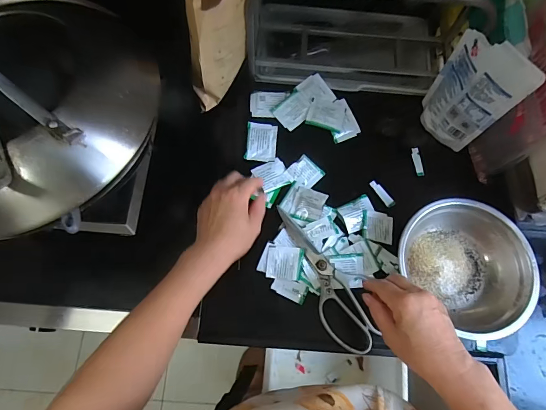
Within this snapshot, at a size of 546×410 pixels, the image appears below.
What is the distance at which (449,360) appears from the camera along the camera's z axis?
349 mm

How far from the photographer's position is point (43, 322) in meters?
0.531

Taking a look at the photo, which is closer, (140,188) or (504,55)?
(504,55)

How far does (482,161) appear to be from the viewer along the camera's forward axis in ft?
1.814

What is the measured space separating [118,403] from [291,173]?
36.8 cm

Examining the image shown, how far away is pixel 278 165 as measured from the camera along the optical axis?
0.553 meters

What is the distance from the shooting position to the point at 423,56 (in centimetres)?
62.3

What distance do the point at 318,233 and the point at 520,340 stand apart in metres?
0.314

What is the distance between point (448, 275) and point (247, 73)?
44.3 cm

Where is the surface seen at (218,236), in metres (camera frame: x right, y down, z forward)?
(-0.064, 0.037, 0.417)

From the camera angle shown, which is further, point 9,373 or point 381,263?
point 9,373

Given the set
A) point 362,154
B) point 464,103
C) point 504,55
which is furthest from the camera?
point 362,154

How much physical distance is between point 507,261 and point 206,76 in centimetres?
49.5

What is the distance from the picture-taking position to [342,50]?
2.017ft

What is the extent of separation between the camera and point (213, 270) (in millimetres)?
405

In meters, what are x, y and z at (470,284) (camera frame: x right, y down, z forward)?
(0.288, 0.115, 0.513)

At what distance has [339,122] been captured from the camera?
0.578m

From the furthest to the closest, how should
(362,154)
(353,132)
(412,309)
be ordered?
(362,154)
(353,132)
(412,309)

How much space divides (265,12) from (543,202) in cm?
54.4

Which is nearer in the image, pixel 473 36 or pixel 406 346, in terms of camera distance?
pixel 406 346

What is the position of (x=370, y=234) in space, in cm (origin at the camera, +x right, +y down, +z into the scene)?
(14.5, 4.4, 52.2)

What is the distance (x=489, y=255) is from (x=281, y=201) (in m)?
0.310

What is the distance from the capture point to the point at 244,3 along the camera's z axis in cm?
45.0
